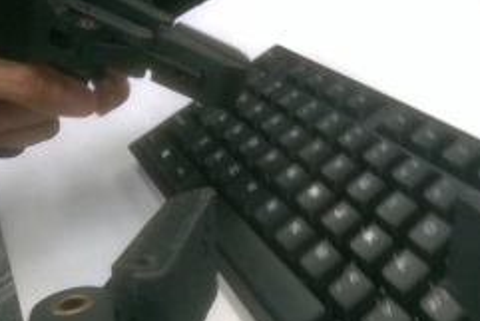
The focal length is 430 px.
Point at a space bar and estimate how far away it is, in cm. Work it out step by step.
Position in the image: (293, 306)
Edge pixels: (247, 284), (276, 257)
Size in pixels = √((276 - 247)² + (284 - 257)²) = 40 px
Actual size ≈ 1.7 cm
Depth = focal length × actual size / size in pixels = 430 × 1.7 / 40 = 18.3 cm
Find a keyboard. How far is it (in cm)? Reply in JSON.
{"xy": [339, 172], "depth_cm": 20.6}
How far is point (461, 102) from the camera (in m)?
0.247
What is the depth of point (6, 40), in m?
0.177
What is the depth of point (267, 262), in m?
0.186
